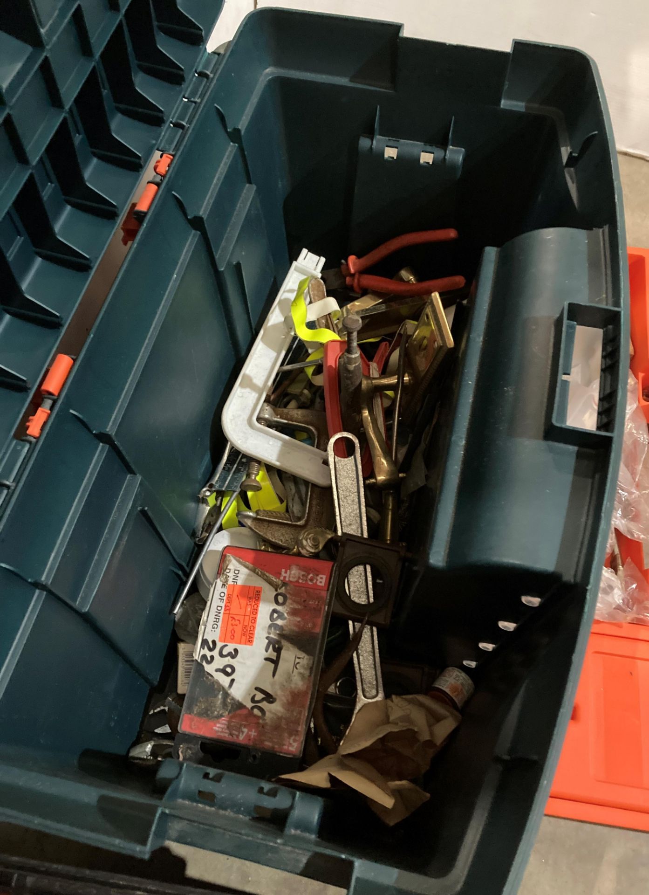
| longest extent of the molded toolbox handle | 4 in |
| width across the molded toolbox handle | 2 in |
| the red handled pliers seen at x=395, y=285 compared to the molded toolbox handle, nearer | The molded toolbox handle |
